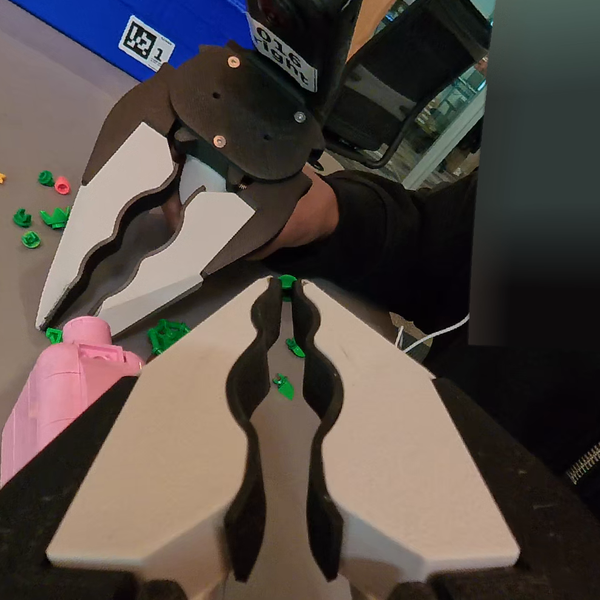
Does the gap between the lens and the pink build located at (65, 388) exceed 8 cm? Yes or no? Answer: yes
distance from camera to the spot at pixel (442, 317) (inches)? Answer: ~16.5 in
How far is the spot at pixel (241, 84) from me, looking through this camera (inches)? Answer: ~9.4 in
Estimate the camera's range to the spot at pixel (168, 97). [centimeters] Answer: ~23.3 cm
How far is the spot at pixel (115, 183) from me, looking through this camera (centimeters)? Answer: ~21.7 cm
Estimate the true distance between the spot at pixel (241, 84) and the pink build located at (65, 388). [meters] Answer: ~0.167 m
